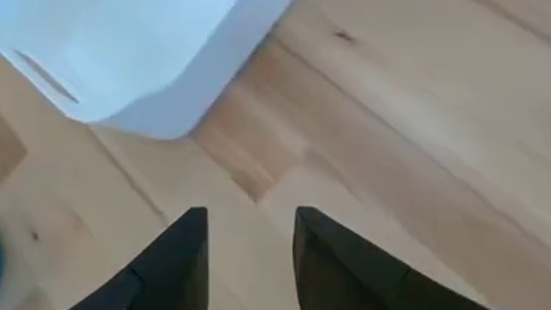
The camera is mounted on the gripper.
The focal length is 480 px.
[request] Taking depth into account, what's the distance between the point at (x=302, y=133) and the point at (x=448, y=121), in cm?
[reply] 7.4
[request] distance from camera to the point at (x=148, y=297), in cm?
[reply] 6.2
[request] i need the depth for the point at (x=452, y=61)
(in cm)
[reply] 26.1
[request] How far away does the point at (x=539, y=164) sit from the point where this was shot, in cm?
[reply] 24.2
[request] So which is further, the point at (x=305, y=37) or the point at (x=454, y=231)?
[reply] point at (x=305, y=37)
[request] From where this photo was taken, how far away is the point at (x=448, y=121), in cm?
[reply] 25.5
